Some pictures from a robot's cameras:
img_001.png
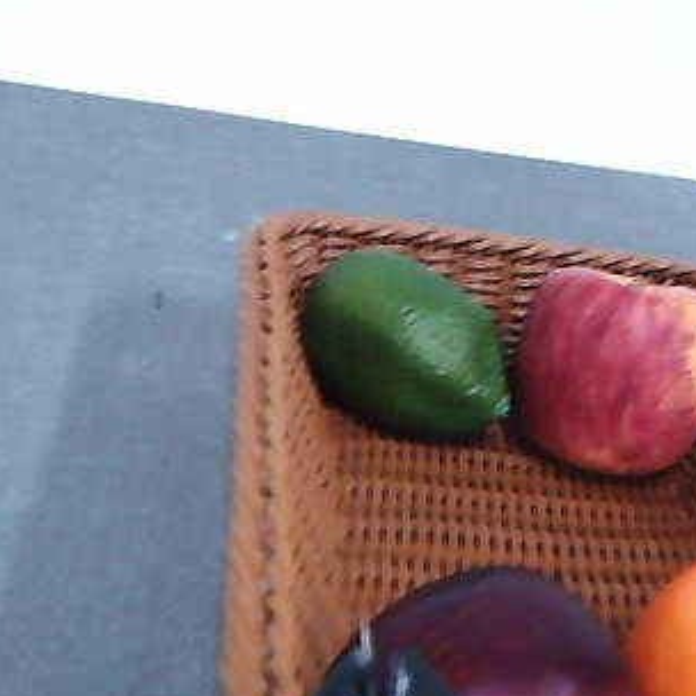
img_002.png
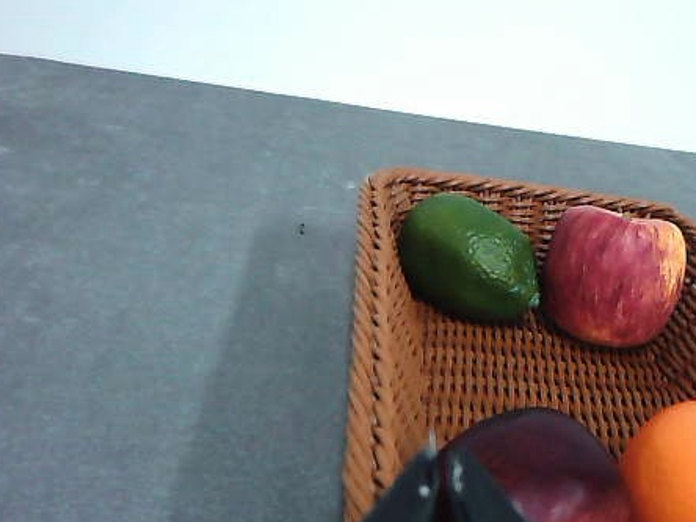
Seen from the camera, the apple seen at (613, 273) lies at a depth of 34.1 cm.
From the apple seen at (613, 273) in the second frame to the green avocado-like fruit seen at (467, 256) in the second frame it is 7.1 cm.
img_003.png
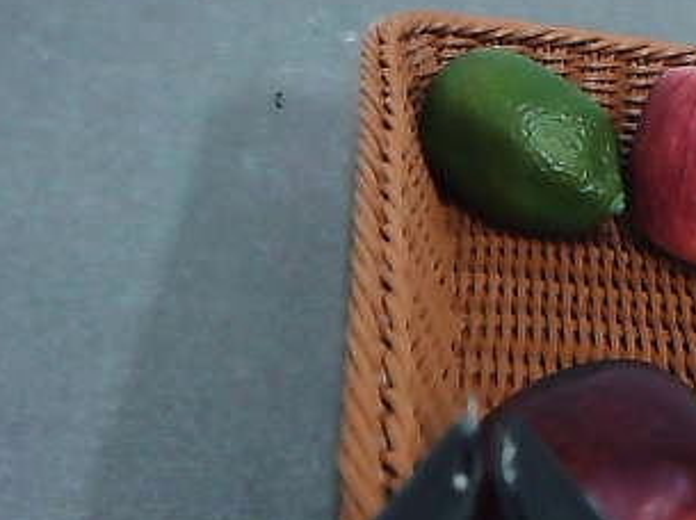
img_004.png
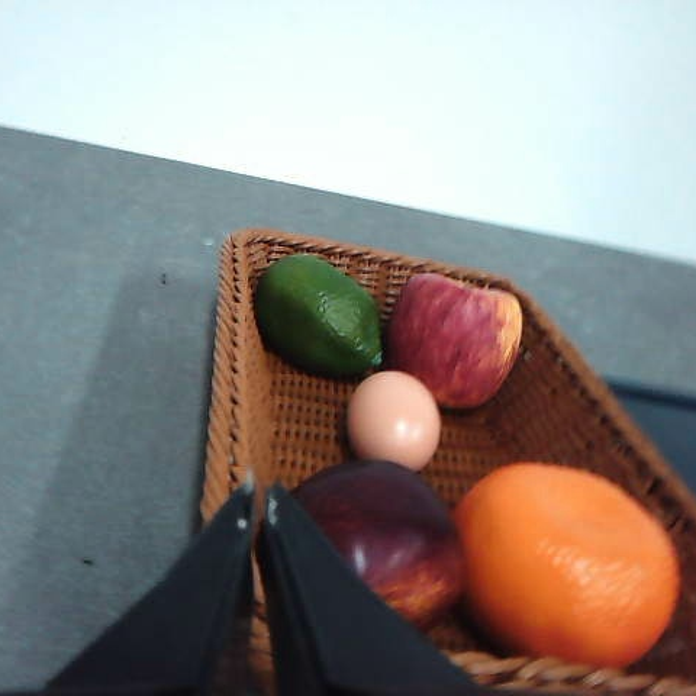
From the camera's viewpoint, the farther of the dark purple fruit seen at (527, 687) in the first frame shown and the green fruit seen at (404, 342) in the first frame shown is the green fruit.
